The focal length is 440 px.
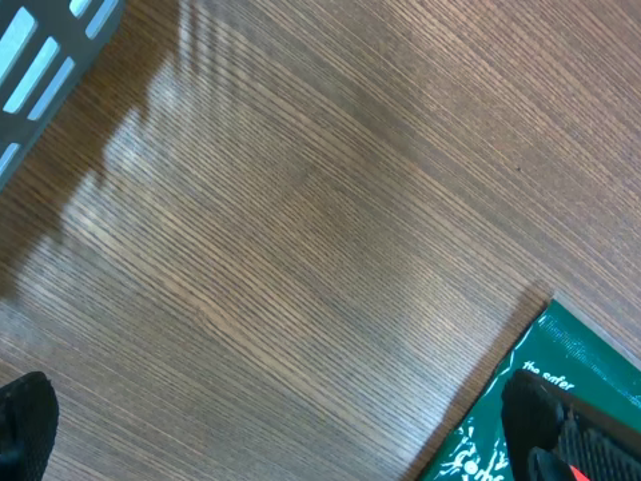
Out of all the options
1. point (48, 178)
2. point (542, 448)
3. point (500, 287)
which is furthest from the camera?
point (500, 287)

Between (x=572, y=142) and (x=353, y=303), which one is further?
(x=572, y=142)

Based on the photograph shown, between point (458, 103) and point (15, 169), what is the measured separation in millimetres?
225

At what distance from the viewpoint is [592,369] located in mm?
275

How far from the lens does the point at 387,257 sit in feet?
0.783

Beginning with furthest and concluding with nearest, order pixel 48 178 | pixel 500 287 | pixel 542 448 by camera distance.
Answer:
pixel 500 287 → pixel 48 178 → pixel 542 448

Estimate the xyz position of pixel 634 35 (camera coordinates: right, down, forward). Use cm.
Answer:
(17.8, -11.7, 26.2)

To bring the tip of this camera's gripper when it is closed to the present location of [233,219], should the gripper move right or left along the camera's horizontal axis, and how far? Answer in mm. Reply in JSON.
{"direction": "left", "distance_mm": 35}

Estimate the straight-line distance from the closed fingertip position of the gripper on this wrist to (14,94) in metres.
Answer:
0.121

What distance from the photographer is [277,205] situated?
223 millimetres

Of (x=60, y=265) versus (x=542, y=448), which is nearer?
(x=542, y=448)

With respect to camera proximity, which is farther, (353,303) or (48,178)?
(353,303)

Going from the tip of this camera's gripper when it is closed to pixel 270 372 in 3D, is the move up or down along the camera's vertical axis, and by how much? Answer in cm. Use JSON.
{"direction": "down", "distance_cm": 3.6}

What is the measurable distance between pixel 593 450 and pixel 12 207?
231mm

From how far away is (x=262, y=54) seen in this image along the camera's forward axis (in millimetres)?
215

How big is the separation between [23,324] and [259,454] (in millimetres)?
139

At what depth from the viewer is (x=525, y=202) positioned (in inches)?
10.03

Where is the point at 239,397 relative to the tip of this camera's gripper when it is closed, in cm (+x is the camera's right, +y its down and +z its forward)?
(-3.4, 4.9, 13.1)

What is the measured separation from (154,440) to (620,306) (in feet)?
0.918

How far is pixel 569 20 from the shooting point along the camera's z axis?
252mm

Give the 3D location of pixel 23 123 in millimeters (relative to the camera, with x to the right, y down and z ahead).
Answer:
(-111, -44, 152)

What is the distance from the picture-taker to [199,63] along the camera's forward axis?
0.208 metres

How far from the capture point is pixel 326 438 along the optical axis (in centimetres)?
23.9

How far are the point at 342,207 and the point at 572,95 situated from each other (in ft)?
0.484

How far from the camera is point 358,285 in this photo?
0.775ft

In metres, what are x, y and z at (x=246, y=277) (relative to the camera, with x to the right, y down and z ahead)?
(-0.039, 0.019, 0.222)

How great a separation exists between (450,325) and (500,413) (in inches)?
2.51
